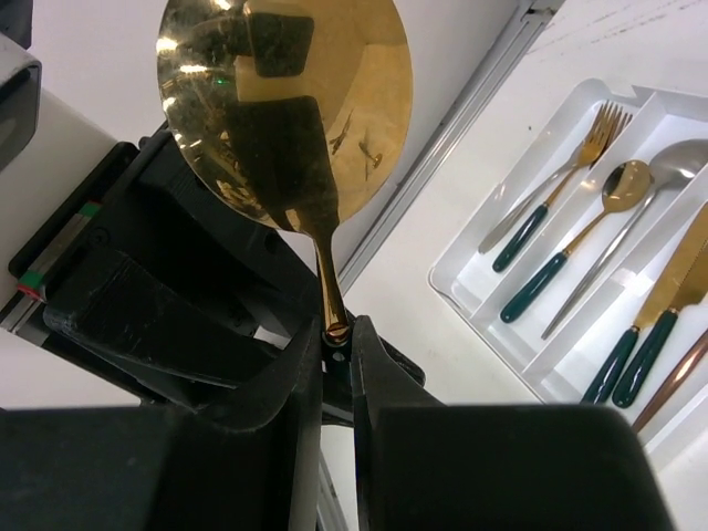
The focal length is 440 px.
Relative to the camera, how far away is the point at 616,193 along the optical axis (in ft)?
1.270

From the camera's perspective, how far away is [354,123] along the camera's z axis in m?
0.108

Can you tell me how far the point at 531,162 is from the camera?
18.42 inches

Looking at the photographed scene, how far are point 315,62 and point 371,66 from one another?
13mm

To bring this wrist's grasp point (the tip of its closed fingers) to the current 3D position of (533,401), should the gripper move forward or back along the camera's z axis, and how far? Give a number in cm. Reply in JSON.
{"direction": "forward", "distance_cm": 23.9}

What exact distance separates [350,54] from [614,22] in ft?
1.719

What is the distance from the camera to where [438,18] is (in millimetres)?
648

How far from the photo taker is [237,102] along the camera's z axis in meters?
0.103

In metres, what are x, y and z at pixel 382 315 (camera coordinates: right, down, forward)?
(0.035, 0.064, 0.592)

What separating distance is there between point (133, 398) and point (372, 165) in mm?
808

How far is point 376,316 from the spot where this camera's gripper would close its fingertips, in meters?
0.456

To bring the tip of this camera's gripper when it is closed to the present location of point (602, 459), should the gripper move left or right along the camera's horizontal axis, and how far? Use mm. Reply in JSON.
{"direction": "right", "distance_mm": 23}

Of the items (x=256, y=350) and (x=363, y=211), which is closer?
(x=256, y=350)

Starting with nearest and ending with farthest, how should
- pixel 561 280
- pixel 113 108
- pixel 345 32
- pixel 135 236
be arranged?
1. pixel 345 32
2. pixel 135 236
3. pixel 561 280
4. pixel 113 108

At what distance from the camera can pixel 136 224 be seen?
13.1 cm

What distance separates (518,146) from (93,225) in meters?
0.497

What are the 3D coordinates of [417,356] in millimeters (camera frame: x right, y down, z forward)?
(72, 104, 516)

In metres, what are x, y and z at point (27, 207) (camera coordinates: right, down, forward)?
(-0.092, -0.017, 0.121)

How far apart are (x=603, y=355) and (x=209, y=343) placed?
334 millimetres

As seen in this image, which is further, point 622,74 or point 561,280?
point 622,74

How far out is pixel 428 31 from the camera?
65.3 cm

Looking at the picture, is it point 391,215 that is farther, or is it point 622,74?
point 391,215

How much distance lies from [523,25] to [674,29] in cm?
24.4

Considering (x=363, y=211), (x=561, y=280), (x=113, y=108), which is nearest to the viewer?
(x=561, y=280)

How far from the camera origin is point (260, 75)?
0.099 meters

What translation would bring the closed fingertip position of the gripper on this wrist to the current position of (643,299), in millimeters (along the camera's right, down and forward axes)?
(235, 5, 197)

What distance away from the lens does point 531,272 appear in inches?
16.97
